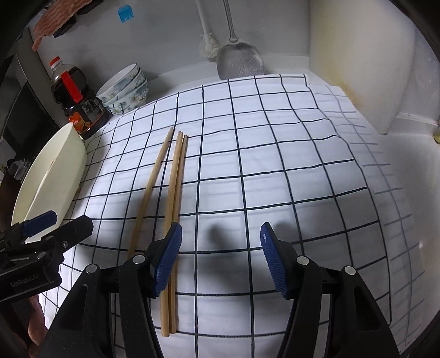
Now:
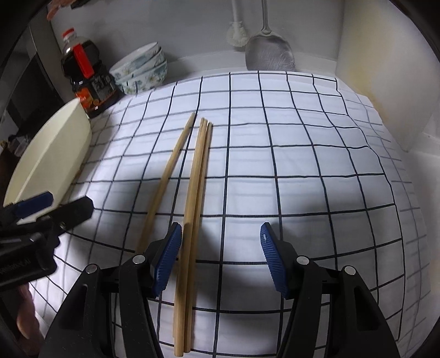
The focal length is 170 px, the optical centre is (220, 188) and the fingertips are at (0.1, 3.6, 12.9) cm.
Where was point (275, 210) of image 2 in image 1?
[241, 204]
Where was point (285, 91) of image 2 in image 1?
[253, 95]
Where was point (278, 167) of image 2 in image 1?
[244, 166]
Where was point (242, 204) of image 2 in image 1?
[212, 202]
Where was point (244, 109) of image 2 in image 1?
[216, 118]
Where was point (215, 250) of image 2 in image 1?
[190, 242]
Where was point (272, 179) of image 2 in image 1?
[238, 178]
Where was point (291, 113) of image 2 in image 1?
[258, 115]
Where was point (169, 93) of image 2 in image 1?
[151, 111]
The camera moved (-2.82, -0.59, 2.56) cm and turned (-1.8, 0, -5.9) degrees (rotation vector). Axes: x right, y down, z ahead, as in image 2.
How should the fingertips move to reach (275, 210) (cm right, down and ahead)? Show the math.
In image 1: (241, 204)
Lens distortion: small
Without the rotation = (241, 204) rotated by (1.8, 0, 5.9) degrees = (239, 201)
Shift in x = 239 - 275 = -36 px
Pixels from centre = 239 - 220 = 19 px
Depth = (focal length * move right - pixels from centre * move ahead) / shift = (170 * (-2.82) - 19 * 2.56) / (-36) = (-479.4 - 48.64) / (-36) = -528.04 / (-36) = 14.7 cm
Right of the camera ~ 4.9 cm
Down from the camera ~ 2.0 cm
Offset = (right, down, depth) - fingertips = (4.9, 2.0, 14.7) - (0.1, 3.6, 12.9) = (4.8, -1.6, 1.8) cm
Between the fingers? no
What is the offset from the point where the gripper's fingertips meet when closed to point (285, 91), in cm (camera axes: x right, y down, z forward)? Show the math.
In image 1: (253, 95)
Lens distortion: too large to triangulate
Depth ~ 21.8 cm
Right of the camera ~ 9.9 cm
Down from the camera ~ -14.8 cm
Offset = (right, down, depth) - fingertips = (9.9, -14.8, 21.8) - (0.1, 3.6, 12.9) = (9.8, -18.4, 8.9) cm
Between the fingers? no
